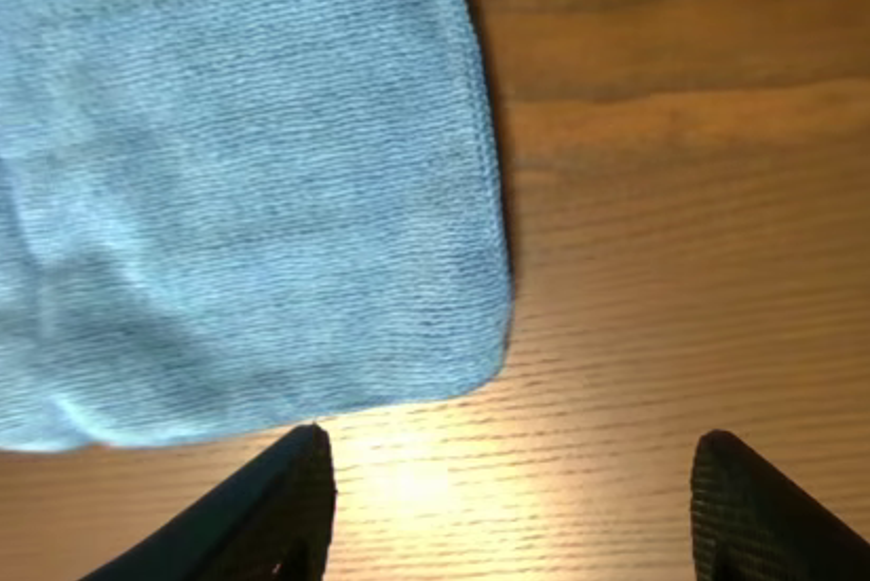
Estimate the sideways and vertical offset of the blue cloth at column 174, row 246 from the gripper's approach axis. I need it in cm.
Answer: Left: 10.5cm / down: 2.1cm.
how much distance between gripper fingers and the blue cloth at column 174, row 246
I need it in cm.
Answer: Around 16.0cm.
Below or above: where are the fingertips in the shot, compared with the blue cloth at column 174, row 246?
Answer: Below.
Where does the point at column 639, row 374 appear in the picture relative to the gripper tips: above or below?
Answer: Above.
